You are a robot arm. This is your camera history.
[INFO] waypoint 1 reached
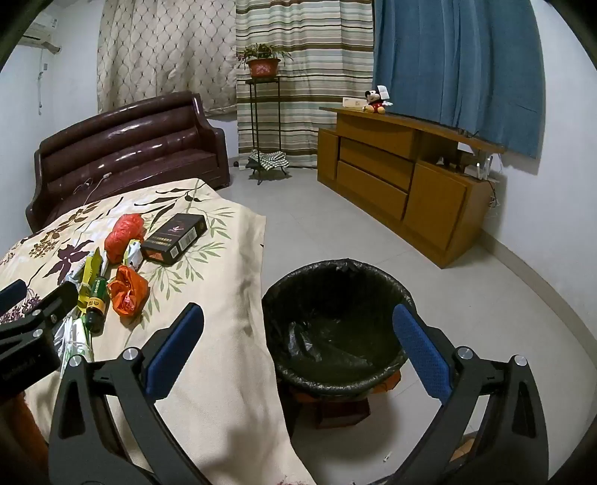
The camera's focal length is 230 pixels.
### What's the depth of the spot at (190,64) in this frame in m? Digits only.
1.67

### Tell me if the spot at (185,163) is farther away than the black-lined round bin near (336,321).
Yep

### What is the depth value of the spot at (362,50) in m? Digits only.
1.50

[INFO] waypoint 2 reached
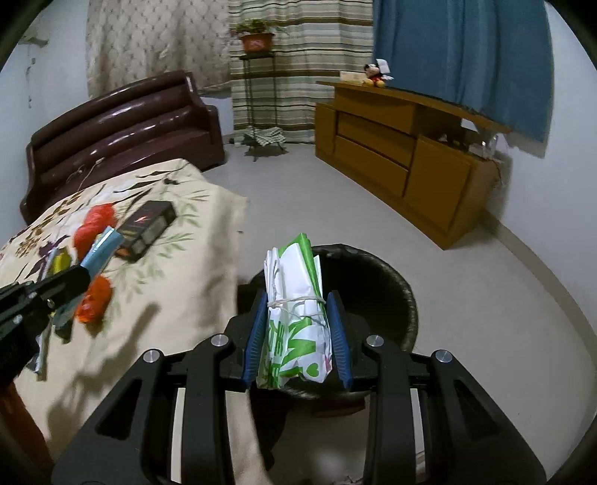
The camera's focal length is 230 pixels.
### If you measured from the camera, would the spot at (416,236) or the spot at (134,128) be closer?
spot at (416,236)

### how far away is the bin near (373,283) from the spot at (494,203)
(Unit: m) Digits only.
1.39

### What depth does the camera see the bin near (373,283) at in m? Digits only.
0.35

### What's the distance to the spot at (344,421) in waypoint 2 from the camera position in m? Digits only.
0.52

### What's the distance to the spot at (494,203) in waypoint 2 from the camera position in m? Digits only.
1.07

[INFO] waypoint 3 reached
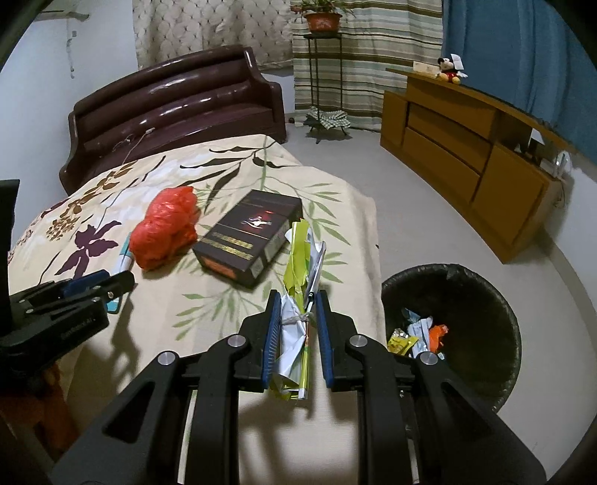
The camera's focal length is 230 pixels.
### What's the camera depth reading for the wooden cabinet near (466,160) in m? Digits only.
0.92

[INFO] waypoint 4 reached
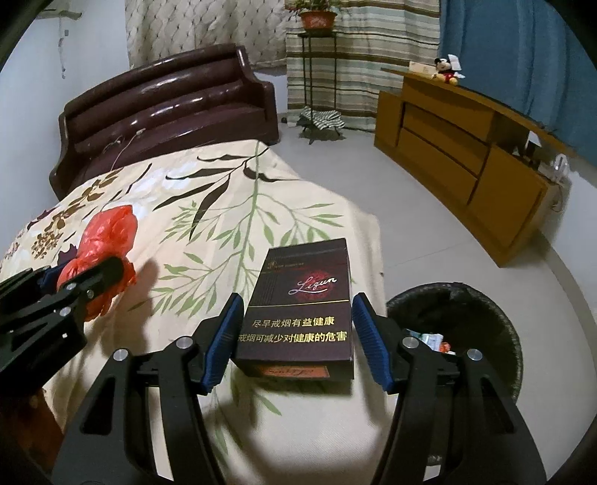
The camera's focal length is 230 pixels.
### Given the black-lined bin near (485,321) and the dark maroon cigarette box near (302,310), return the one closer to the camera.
dark maroon cigarette box

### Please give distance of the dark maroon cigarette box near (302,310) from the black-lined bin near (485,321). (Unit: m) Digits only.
0.31

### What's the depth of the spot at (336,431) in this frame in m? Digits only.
0.09

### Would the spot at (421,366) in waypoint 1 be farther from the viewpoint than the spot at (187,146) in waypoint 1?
Nope

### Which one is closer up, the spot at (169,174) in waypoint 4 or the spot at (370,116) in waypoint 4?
spot at (169,174) in waypoint 4

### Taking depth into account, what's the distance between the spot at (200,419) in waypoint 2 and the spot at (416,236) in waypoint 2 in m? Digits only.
1.27

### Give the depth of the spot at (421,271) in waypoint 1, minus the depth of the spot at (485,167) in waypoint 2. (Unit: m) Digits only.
0.32

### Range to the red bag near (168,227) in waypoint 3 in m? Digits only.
0.17

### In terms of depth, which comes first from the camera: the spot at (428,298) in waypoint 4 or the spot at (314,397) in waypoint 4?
spot at (314,397) in waypoint 4

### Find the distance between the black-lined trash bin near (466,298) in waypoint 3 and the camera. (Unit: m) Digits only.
0.28

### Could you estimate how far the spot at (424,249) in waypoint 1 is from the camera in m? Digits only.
1.17

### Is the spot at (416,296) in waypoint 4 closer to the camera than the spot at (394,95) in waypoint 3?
Yep

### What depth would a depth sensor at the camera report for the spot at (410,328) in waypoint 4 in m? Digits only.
0.31

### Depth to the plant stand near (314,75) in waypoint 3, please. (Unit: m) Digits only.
1.67

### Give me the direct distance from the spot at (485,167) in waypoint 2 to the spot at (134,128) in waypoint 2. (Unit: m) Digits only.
2.59

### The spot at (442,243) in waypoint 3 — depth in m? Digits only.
0.96

